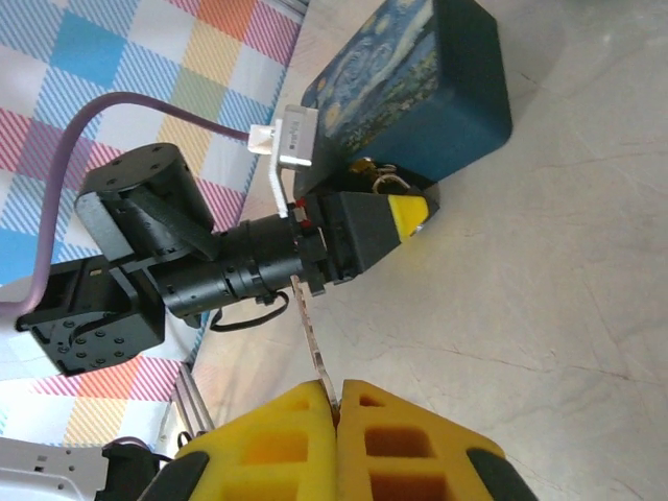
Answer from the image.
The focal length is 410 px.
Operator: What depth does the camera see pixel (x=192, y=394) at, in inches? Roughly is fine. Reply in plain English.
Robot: The distance between the lens and pixel (x=192, y=394) is 28 inches.
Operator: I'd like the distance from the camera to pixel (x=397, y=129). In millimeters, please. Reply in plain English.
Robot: Measured from the camera, pixel (x=397, y=129) is 266 millimeters away.
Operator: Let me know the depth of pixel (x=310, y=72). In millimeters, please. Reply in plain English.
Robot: From the viewpoint of this photo, pixel (x=310, y=72) is 628 millimeters away.
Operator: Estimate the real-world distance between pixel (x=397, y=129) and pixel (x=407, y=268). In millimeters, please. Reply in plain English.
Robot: Measured point to point, pixel (x=397, y=129) and pixel (x=407, y=268) are 113 millimeters apart.
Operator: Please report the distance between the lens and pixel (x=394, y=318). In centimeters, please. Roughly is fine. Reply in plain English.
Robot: From where the picture was taken, pixel (x=394, y=318) is about 33 centimeters away.
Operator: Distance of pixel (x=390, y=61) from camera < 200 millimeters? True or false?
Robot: false
